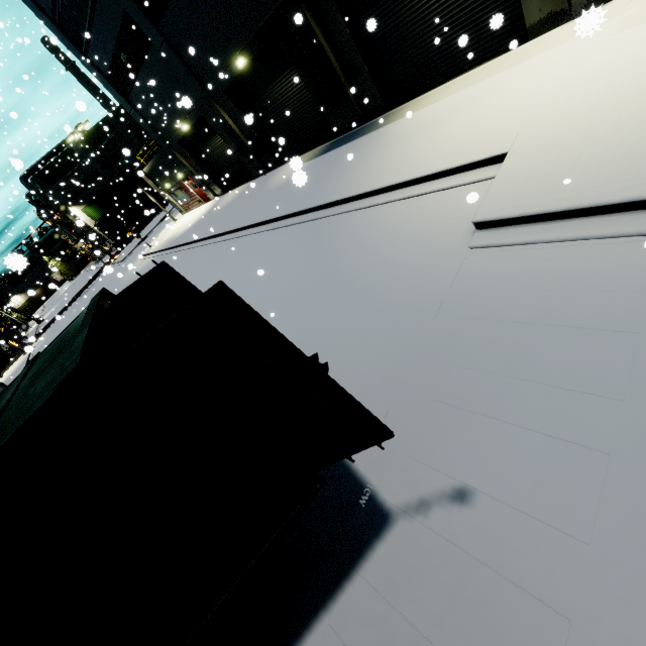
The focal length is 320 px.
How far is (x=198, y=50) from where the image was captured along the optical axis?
49.9 ft

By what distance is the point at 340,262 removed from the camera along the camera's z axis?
27.0 ft

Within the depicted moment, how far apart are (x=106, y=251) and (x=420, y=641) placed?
56.4 m

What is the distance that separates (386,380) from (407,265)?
260 cm

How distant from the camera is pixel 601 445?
10.1 ft

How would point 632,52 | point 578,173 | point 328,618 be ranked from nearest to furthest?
1. point 328,618
2. point 578,173
3. point 632,52

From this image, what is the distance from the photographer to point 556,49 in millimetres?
7746

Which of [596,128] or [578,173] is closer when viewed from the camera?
[578,173]

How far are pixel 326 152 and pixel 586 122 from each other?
10.7 metres

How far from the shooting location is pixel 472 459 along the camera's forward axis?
12.1 ft

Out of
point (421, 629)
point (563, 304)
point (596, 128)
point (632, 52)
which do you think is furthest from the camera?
point (632, 52)

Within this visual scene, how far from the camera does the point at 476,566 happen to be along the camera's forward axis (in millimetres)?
3092

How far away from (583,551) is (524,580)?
0.56 metres

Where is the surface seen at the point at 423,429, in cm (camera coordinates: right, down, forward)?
(132, 140, 426)

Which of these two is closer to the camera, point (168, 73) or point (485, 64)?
point (485, 64)

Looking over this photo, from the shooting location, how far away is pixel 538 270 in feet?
15.4

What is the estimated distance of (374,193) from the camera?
916cm

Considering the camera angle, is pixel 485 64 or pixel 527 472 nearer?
pixel 527 472

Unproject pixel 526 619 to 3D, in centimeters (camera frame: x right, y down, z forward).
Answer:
(170, 248, 271)

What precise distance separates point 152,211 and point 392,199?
6.80m

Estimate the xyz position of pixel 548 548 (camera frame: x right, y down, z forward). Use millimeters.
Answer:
(2012, 2012, 2881)

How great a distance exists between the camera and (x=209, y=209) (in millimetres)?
24531

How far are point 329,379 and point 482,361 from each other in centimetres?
304
